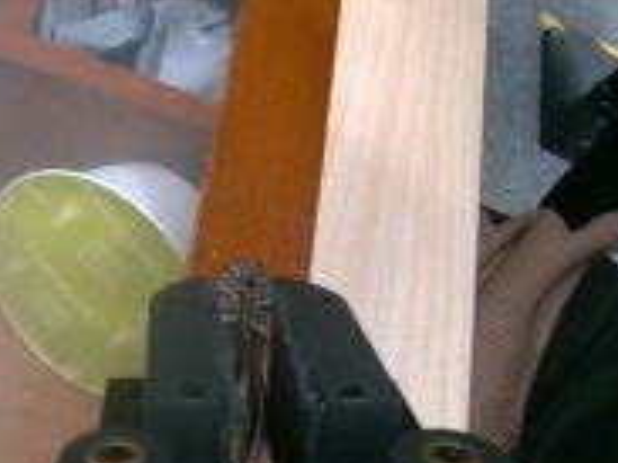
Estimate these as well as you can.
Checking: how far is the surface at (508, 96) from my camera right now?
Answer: Its depth is about 141.6cm.
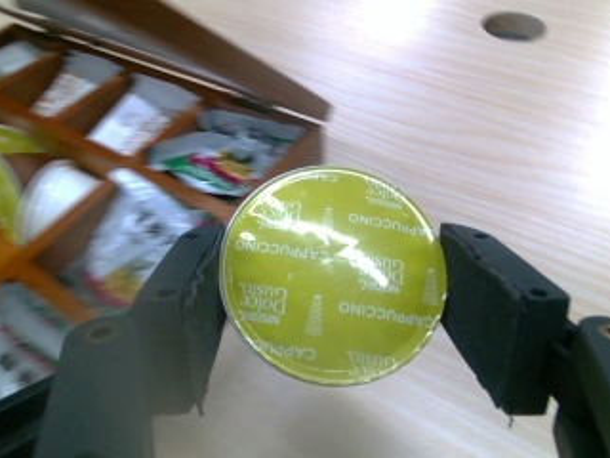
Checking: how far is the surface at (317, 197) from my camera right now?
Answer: Its depth is about 9.2cm.
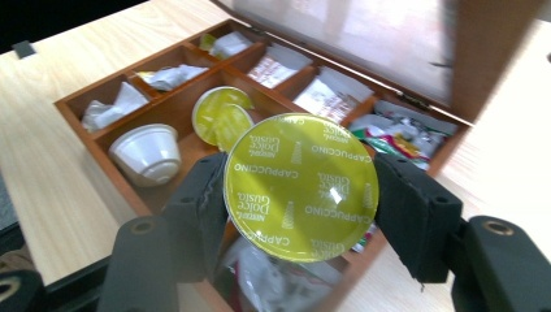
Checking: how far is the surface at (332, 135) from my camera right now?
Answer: Its depth is about 9.0cm.
